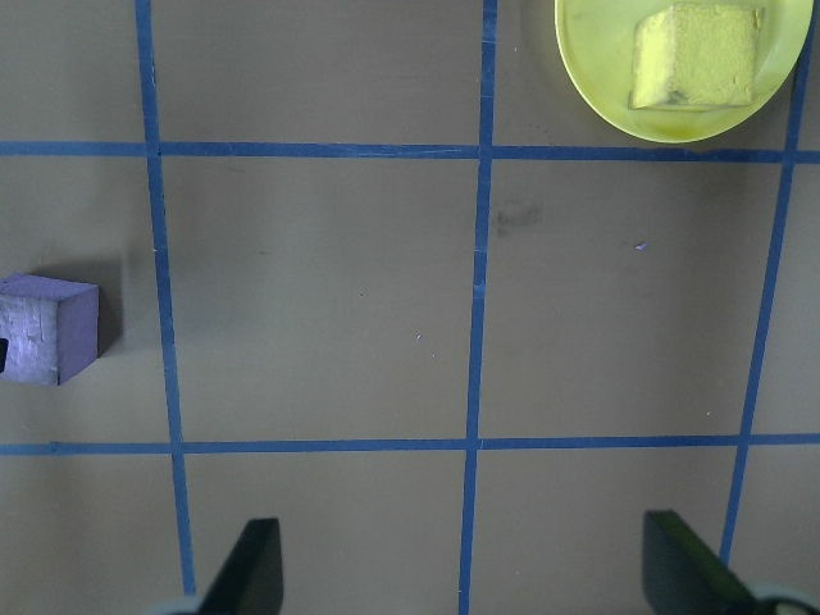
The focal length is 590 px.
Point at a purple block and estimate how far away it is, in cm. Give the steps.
Position in the image: (49, 314)
Edge pixels: (49, 278), (49, 385)
Apparent size = 385 − 278 = 107 px
True size ≈ 8.0 cm
Depth = focal length × true size ÷ apparent size = 590 × 8.0 ÷ 107 = 44.1 cm
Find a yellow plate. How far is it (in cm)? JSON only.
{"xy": [593, 28], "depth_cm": 42.5}
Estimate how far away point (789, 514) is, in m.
0.537
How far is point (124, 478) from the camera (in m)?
0.493
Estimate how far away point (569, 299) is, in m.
0.476
